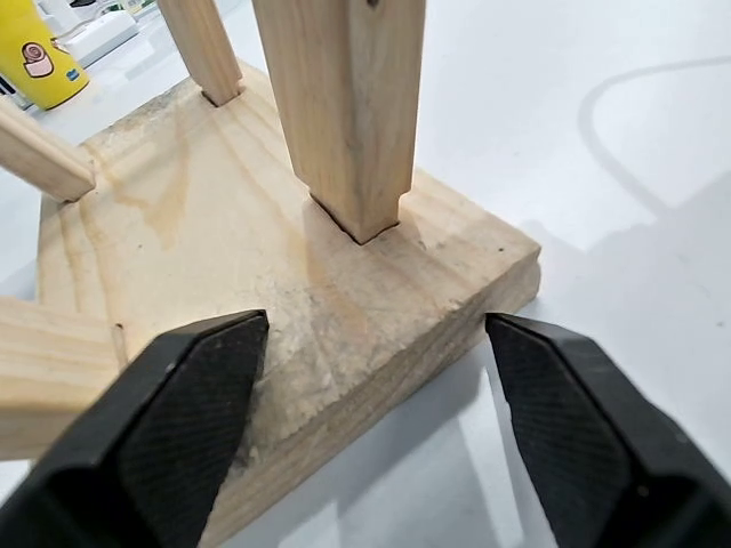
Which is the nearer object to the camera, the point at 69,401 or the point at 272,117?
the point at 69,401

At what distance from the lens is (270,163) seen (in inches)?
5.88

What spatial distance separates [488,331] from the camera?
0.096 m

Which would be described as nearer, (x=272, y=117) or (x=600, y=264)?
(x=600, y=264)

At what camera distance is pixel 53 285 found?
14.3cm

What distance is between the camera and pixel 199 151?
0.563ft

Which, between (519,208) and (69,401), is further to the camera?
(519,208)

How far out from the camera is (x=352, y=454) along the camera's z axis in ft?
0.341

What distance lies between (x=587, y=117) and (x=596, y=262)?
83 mm

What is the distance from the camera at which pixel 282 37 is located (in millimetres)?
85

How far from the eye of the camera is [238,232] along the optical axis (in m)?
0.129

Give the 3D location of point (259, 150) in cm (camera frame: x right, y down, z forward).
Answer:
(-5.1, -6.8, 15.8)

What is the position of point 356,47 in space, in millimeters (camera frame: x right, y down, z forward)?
(-3, -49, 67)

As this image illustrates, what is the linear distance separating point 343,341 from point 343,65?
0.204 ft

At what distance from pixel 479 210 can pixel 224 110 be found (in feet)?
0.531

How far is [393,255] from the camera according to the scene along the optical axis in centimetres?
10.3

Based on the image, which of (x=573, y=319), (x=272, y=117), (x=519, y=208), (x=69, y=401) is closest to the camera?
(x=69, y=401)

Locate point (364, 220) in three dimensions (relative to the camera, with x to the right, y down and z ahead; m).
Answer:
(-0.002, -0.023, 0.101)

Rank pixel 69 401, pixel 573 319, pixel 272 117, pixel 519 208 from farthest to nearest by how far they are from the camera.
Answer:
pixel 272 117, pixel 519 208, pixel 573 319, pixel 69 401

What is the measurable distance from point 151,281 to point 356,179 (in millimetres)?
89

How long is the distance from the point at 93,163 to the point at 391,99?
20.1 cm

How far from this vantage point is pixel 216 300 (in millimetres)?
113

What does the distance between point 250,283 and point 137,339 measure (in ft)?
0.132
